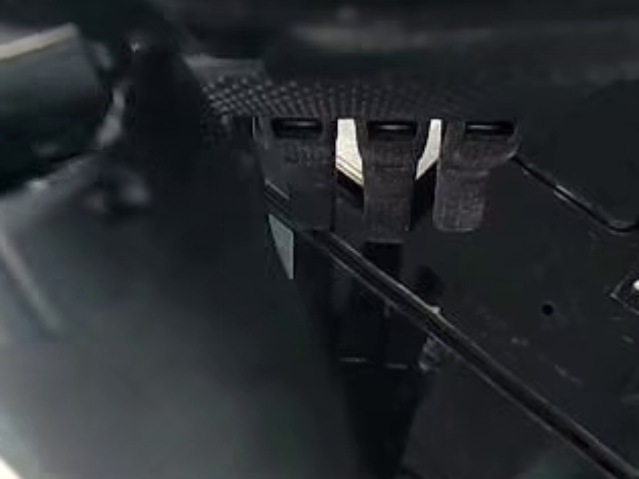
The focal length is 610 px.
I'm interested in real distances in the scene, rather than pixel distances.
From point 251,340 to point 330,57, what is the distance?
0.087 ft

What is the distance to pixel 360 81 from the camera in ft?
0.20

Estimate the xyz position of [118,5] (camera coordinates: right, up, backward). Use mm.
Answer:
(-15, 17, -50)

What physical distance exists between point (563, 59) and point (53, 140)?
44mm

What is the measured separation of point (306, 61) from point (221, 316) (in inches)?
0.96

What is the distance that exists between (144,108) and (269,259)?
1.8 cm

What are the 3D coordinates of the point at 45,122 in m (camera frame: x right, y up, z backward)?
(-0.021, 0.009, -0.051)

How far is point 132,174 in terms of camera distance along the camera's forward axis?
0.05m

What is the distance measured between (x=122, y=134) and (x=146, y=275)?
0.036ft

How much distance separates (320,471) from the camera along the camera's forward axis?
0.07 m

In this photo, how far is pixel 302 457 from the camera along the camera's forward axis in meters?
0.06

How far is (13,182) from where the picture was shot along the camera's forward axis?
0.163 feet

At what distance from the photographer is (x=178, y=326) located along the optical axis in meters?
0.05

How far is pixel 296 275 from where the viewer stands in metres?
0.16

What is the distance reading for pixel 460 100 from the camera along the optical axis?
0.214ft

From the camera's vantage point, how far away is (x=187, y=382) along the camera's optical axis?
5.2 cm

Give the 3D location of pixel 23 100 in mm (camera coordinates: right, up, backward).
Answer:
(-23, 10, -51)
